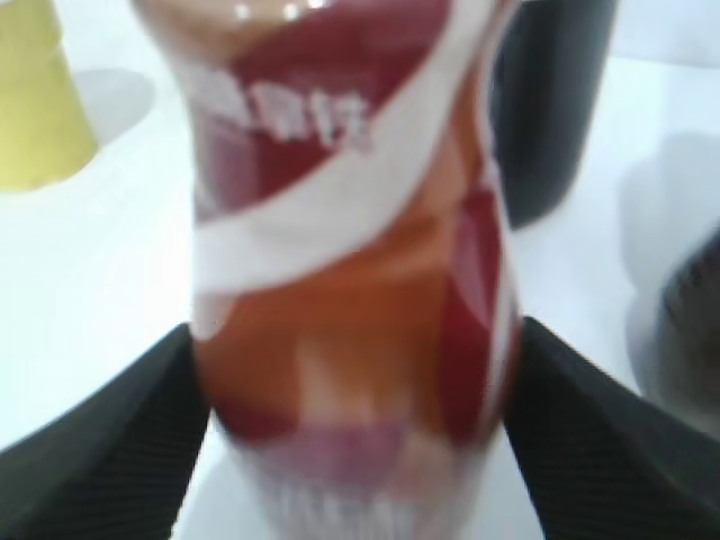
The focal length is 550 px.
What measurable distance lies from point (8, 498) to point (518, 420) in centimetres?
8.6

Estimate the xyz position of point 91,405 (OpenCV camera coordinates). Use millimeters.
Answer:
(-42, 24, 86)

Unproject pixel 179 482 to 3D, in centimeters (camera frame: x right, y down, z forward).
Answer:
(-3.4, 4.4, 10.4)

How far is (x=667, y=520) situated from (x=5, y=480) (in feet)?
0.254

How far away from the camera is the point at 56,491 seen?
0.212ft

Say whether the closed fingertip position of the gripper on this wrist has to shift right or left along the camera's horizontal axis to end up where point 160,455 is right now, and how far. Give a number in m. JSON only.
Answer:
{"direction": "left", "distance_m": 0.034}

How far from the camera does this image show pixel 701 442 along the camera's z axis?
73mm

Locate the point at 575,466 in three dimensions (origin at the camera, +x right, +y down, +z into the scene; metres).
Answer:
(0.034, 0.034, 0.088)

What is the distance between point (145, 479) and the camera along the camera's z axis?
0.090 m

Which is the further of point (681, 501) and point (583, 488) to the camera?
point (583, 488)

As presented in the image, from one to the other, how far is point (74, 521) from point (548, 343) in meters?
0.080

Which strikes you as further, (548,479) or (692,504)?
(548,479)

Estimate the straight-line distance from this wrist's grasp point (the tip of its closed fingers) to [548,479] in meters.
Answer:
0.044

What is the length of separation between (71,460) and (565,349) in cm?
8.1

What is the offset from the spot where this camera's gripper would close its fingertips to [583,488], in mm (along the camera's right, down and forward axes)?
(35, 11, -36)

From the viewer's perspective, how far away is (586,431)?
0.276 feet

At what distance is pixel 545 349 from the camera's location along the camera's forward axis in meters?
0.104

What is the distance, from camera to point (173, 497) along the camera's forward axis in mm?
102

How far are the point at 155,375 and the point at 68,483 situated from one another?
0.028 metres

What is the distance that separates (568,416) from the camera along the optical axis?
0.296 feet

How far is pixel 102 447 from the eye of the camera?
76mm

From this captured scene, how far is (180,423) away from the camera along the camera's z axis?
0.341 feet

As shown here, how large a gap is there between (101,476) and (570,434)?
0.230ft

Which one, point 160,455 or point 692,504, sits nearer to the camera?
point 692,504
